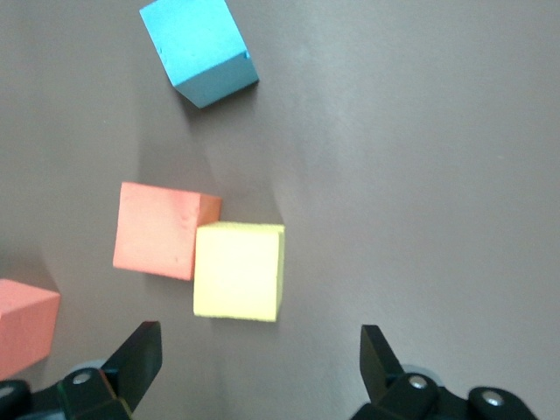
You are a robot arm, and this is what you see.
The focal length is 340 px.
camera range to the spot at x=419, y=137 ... 28 centimetres.
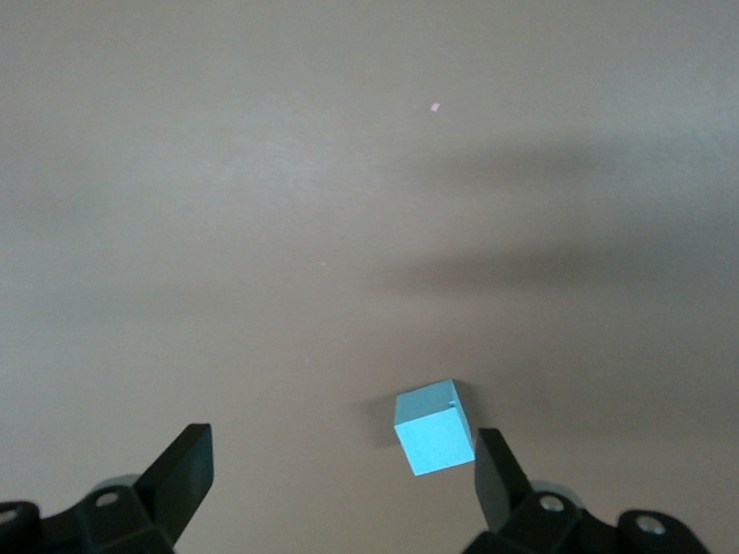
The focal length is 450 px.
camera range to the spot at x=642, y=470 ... 47 centimetres.
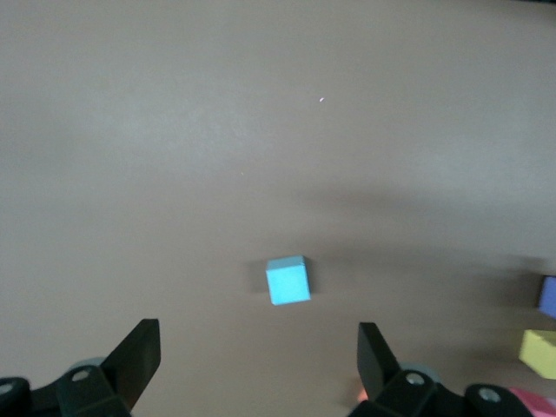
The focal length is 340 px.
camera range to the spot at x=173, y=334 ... 63 centimetres.
